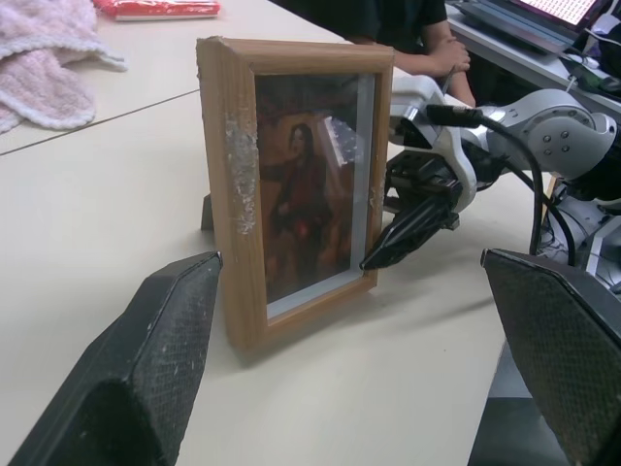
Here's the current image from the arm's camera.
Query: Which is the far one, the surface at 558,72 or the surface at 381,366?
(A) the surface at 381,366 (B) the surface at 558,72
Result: (B) the surface at 558,72
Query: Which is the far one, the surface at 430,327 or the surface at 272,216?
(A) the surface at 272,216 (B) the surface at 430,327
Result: (B) the surface at 430,327
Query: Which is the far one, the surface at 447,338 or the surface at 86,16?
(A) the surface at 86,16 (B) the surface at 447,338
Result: (A) the surface at 86,16
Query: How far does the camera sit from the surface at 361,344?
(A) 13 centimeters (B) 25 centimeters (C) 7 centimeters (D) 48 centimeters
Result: (B) 25 centimeters
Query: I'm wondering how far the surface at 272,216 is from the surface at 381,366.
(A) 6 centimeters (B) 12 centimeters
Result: (B) 12 centimeters
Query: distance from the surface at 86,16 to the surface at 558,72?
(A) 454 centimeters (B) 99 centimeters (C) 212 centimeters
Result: (B) 99 centimeters
